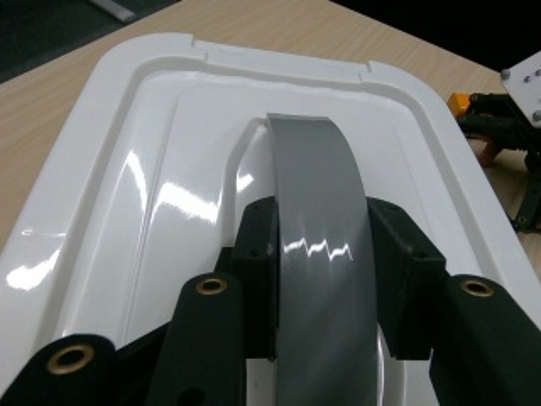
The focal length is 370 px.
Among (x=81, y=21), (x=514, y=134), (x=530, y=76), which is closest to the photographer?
(x=530, y=76)

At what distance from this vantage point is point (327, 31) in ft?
1.636

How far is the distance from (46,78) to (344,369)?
1.528 feet

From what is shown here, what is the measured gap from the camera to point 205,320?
2.39 inches

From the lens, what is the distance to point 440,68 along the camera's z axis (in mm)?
457

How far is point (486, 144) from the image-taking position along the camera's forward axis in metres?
0.348

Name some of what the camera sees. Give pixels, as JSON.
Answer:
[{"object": "lid", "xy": [141, 195]}, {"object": "grey handle", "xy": [320, 220]}]

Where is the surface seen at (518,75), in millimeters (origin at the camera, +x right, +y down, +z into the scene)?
(175, -90, 248)

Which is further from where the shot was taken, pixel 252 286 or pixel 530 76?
pixel 530 76

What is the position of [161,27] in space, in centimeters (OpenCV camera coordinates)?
(-14.4, -23.2, 48.9)

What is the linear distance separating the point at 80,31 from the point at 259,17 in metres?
1.579

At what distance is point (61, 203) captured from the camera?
0.120 m

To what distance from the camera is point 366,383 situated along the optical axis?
0.262 ft

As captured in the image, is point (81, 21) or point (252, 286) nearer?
point (252, 286)

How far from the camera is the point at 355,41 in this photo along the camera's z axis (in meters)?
0.486

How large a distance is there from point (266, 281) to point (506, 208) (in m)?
0.334

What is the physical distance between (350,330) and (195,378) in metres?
0.044

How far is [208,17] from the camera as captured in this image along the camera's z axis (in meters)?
0.509
